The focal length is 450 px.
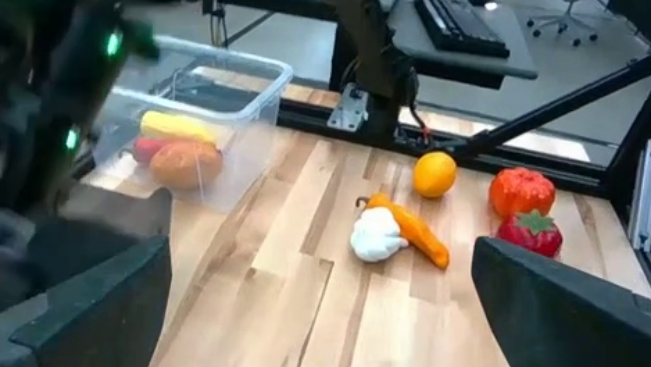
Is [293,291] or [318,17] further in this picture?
[318,17]

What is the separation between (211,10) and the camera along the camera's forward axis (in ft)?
3.653

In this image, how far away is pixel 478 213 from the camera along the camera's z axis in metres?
0.641

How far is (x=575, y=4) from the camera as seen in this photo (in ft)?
16.875

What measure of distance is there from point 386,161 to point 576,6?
550.5cm

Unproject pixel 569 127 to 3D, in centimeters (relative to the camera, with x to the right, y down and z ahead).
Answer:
(148.2, -34.4, 287.3)

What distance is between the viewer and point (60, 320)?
2.47 inches

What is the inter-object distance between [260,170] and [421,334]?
31.1cm

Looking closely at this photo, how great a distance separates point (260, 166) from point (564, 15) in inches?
214.79

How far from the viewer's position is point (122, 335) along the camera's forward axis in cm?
7.9

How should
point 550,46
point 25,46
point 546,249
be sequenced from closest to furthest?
point 25,46 < point 546,249 < point 550,46

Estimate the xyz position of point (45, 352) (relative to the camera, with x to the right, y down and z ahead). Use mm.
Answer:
(-38, 23, 57)

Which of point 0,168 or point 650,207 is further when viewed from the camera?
point 650,207

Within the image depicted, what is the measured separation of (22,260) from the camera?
8.09 inches

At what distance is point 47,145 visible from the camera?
0.745ft

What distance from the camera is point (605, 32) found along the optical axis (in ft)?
15.705

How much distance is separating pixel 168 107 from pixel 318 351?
294 millimetres

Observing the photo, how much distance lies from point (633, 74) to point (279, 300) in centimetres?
53.8

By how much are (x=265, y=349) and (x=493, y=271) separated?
356 mm

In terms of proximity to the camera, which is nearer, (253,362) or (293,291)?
(253,362)

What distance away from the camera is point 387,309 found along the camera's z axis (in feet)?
1.570

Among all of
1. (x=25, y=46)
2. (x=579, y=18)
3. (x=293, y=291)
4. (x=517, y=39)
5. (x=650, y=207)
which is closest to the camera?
(x=25, y=46)

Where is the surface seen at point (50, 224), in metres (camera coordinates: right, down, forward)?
(-0.139, 0.021, 0.215)
